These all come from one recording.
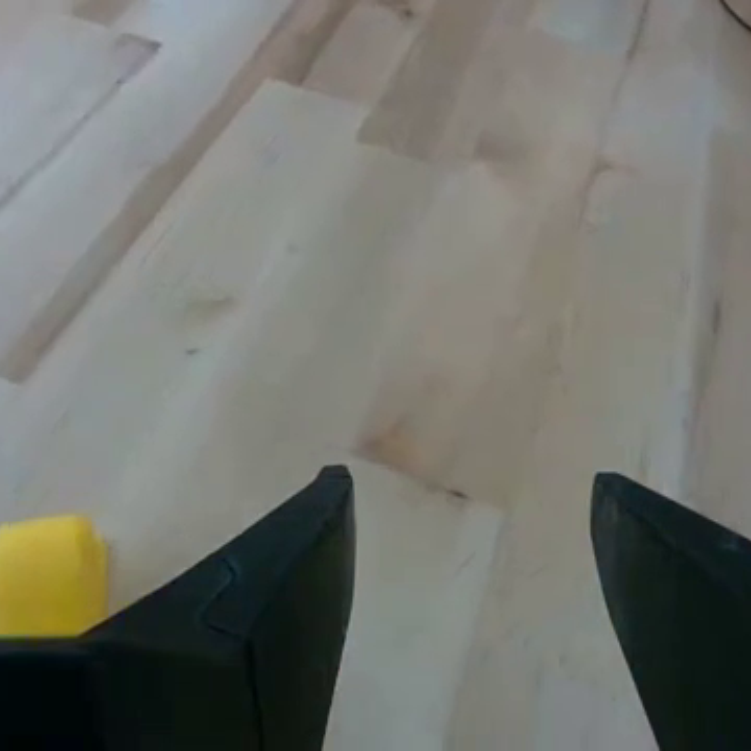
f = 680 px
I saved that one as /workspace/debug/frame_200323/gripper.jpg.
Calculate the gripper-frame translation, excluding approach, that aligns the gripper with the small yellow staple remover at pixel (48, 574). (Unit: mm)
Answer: Adjust 81 mm left and 24 mm down.
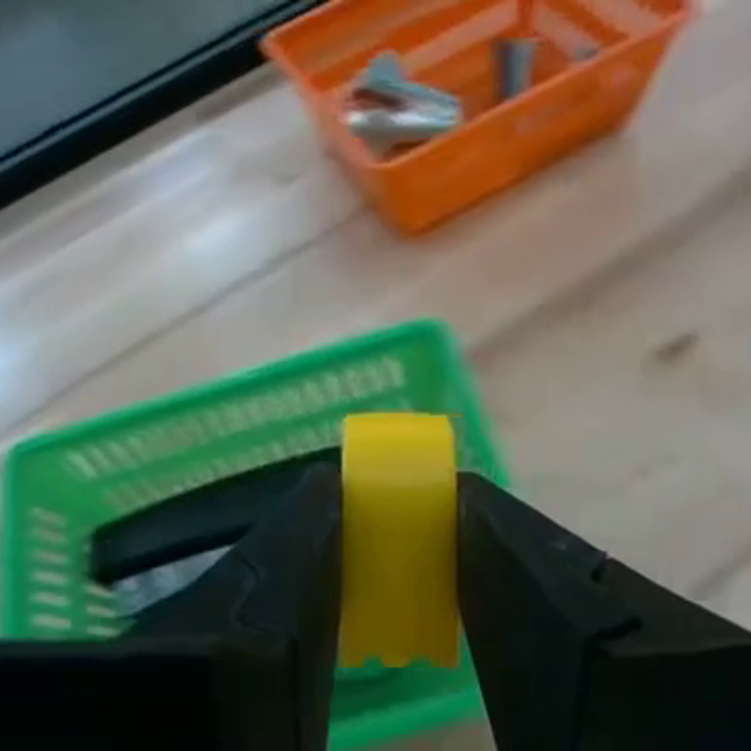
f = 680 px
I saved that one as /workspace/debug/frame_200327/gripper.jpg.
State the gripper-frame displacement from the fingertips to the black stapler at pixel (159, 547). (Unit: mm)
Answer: 67 mm left, 69 mm down and 89 mm forward from the fingertips.
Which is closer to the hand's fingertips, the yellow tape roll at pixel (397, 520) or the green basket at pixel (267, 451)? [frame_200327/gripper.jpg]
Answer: That would be the yellow tape roll.
